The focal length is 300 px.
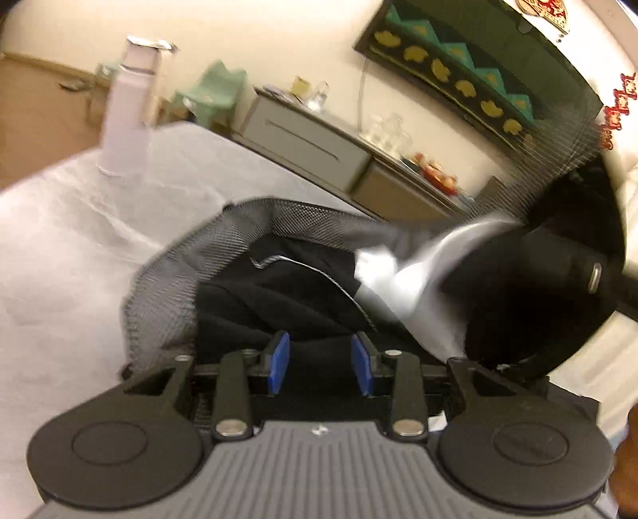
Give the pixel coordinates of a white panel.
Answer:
(402,283)

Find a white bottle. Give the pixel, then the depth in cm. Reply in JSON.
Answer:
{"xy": [128, 108], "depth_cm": 23.7}

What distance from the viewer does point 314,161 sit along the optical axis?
4.509 ft

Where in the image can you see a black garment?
(278, 304)

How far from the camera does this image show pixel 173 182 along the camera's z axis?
330mm

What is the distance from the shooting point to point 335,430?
62 mm

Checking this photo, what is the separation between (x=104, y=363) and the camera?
0.494 feet

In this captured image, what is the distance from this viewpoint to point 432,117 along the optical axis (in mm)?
1417

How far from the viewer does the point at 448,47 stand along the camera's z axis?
110.9 centimetres

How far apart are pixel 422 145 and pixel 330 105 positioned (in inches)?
22.03

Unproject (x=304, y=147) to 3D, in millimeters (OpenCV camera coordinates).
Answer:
(-78, -605, 1343)

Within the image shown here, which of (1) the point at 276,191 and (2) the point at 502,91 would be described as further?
(2) the point at 502,91

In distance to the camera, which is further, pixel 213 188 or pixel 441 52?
pixel 441 52

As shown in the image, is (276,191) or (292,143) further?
(292,143)

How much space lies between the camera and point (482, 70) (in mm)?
1130

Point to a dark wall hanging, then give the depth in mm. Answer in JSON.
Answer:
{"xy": [479, 67], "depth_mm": 1125}

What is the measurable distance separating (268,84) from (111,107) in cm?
149.6

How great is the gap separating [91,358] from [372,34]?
168.3cm

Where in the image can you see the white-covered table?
(59, 258)

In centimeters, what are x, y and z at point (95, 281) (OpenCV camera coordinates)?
(-17.7, 0.6, 18.6)

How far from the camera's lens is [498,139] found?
1.33 metres

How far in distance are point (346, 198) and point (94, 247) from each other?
1313 millimetres

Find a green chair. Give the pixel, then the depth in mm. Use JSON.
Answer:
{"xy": [214, 95], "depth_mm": 1366}
